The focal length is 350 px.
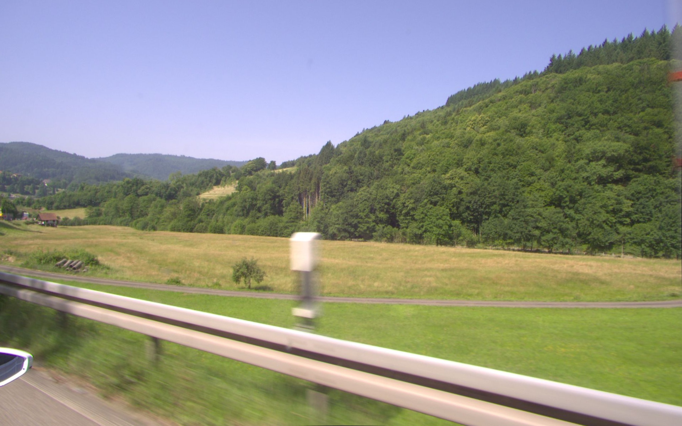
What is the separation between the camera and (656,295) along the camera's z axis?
163 feet

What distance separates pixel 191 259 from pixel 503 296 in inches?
2362

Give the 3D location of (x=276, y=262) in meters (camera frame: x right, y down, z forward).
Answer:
(-12.71, 8.09, 67.82)

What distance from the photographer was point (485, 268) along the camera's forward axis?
66.0 m

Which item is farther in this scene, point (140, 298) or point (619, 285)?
point (619, 285)

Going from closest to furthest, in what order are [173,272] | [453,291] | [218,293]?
[218,293], [453,291], [173,272]

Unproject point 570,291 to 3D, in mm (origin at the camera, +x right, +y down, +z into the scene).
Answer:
(33646, 10215, 51214)

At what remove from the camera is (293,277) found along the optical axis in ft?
192

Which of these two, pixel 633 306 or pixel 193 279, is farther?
pixel 193 279

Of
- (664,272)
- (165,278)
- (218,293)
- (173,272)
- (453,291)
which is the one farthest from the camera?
(664,272)

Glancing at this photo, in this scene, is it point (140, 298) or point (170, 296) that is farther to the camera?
point (170, 296)

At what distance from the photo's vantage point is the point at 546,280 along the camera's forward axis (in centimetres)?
5624

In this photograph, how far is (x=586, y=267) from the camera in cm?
6808

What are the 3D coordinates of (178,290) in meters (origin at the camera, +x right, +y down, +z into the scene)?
(-21.26, 8.93, 45.48)

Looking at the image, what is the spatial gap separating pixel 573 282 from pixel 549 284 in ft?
15.3

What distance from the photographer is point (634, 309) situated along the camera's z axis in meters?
41.7

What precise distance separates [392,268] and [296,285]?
63.9 feet

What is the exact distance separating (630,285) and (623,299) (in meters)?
10.4

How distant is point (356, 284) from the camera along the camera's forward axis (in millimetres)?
54927

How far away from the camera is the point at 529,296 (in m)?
48.0

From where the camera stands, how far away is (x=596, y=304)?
44.0 m

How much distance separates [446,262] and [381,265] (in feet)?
53.3

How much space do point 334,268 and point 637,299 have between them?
44.7m
